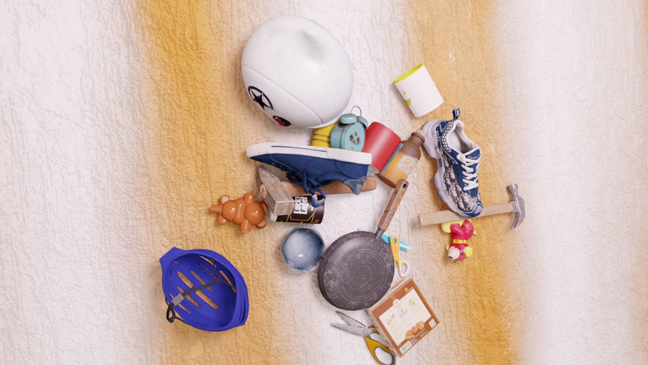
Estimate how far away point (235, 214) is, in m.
1.034
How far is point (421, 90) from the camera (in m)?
1.113
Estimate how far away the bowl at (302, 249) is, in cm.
110.5
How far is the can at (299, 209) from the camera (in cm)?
108.9
